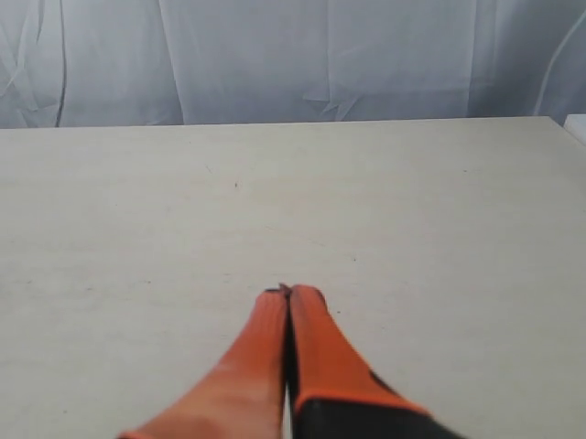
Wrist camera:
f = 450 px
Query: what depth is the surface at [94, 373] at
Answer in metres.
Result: ~0.316 metres
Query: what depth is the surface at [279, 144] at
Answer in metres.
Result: ~0.615 metres
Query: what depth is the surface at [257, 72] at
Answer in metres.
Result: ~0.701 metres
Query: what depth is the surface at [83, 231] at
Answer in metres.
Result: ~0.459 metres
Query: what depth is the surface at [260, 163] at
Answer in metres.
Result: ~0.571 metres
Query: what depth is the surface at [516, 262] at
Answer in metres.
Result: ~0.399 metres
